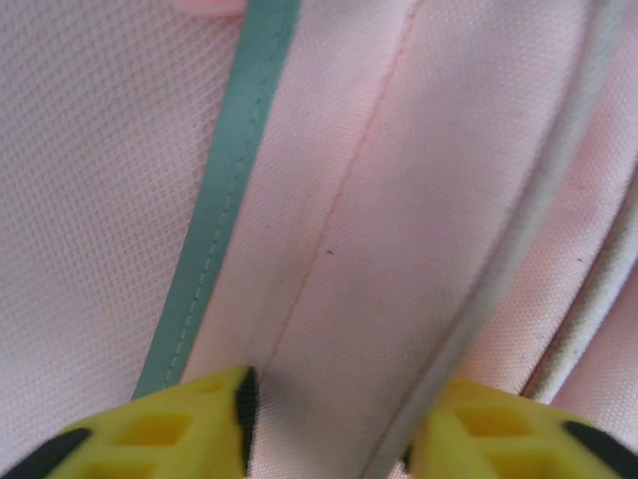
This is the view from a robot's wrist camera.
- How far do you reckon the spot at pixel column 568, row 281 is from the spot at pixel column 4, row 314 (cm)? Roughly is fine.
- It comes to 13 centimetres.
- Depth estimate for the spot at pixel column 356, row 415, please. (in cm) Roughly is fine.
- Maybe 9 centimetres.
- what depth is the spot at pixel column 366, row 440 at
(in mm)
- It's 86 millimetres away.
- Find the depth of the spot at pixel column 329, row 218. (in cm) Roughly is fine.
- About 8 centimetres.
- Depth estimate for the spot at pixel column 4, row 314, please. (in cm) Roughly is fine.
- Approximately 10 centimetres.
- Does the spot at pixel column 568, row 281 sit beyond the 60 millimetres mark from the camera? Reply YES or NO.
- YES
